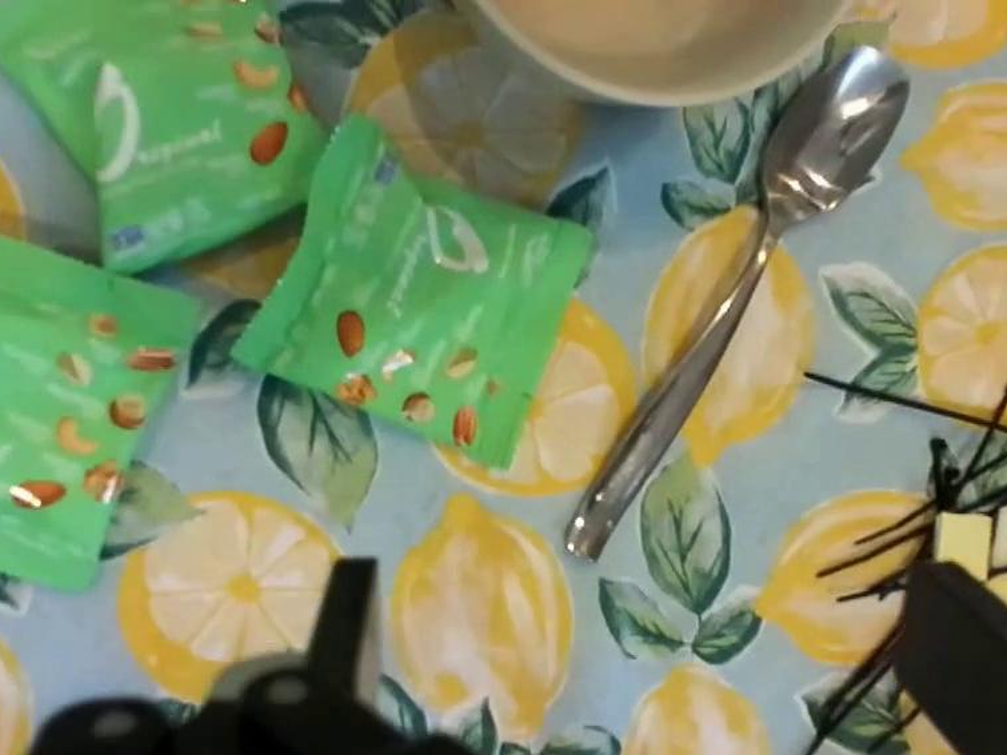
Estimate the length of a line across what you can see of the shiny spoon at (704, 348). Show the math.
Real size ≈ 19.7 cm
Edges: (582, 556), (880, 53)
Apparent size = √((880 − 582)² + (556 − 53)²) = 585 px
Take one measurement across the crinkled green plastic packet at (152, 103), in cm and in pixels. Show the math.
Real size ≈ 7.2 cm
Edges: (62, 142), (282, 49)
Apparent size = √((282 − 62)² + (142 − 49)²) = 239 px
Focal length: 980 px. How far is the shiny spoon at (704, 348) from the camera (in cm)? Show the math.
Depth = focal length × real size ÷ apparent size = 980 × 19.7 ÷ 585 = 33.0 cm
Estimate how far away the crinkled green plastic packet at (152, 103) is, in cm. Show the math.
Depth = focal length × real size ÷ apparent size = 980 × 7.2 ÷ 239 = 29.5 cm
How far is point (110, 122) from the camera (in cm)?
28.7
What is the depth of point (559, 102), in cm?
33.5
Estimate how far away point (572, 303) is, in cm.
34.5
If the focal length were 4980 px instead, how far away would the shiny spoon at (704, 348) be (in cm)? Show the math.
Depth = focal length × real size ÷ apparent size = 4980 × 19.7 ÷ 585 = 167.7 cm
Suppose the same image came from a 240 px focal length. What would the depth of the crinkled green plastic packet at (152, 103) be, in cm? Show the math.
Depth = focal length × real size ÷ apparent size = 240 × 7.2 ÷ 239 = 7.2 cm
